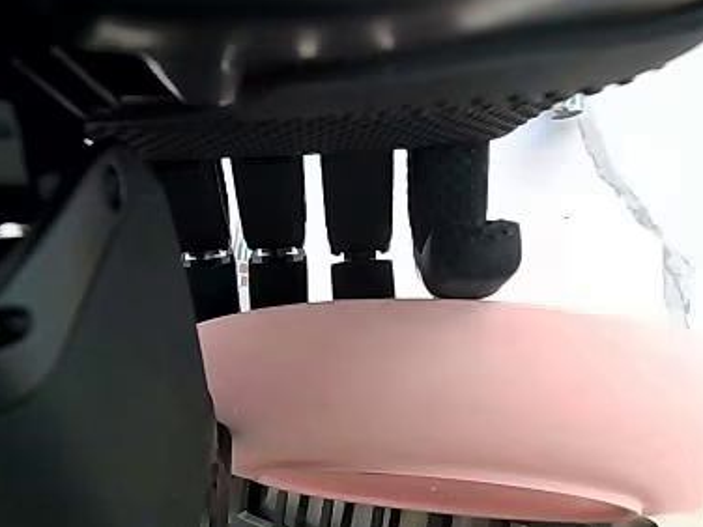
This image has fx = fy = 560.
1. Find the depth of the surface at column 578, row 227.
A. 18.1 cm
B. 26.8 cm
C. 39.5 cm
C. 39.5 cm
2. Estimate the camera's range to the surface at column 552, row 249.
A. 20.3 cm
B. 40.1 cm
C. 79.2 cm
B. 40.1 cm
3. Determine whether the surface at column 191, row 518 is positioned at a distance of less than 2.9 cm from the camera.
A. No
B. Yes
A. No
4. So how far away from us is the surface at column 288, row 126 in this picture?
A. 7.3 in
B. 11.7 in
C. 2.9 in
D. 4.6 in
C. 2.9 in
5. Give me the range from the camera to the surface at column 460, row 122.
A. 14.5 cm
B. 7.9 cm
B. 7.9 cm
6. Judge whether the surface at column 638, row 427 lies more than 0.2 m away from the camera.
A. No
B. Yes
A. No
